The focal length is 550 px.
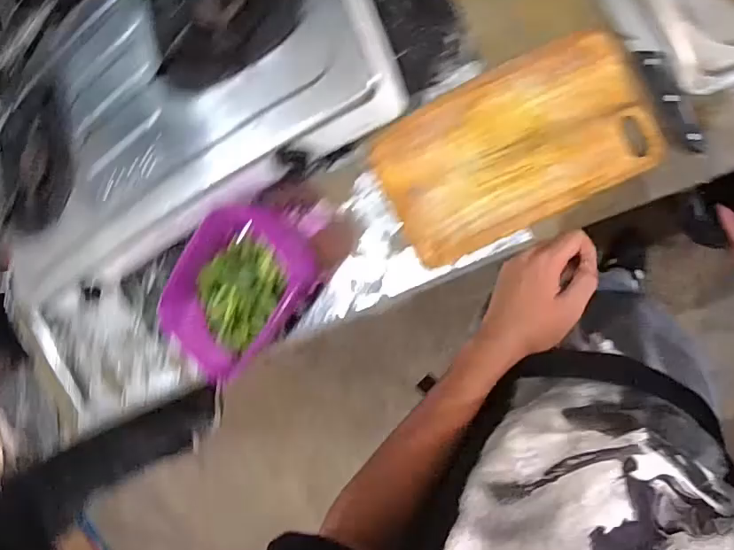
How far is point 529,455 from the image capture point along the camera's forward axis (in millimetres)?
331

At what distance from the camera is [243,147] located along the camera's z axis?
59.4 centimetres

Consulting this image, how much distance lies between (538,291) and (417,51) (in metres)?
0.34

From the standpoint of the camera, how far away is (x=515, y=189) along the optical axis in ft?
1.94

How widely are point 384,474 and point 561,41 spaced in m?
0.49

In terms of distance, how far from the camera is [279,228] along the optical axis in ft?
2.36

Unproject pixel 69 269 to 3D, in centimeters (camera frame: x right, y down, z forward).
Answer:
(-48.7, -1.3, 78.8)

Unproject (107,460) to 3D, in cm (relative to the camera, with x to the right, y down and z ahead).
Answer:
(-129.8, 84.6, 230.8)

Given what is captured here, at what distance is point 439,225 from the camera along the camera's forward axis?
632 millimetres

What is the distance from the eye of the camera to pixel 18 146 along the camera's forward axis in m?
0.76

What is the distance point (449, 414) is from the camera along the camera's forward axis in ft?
1.49

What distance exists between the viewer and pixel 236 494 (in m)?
2.12

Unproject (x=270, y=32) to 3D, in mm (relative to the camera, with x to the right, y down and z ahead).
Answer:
(-120, -266, 562)

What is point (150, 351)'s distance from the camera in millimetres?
864
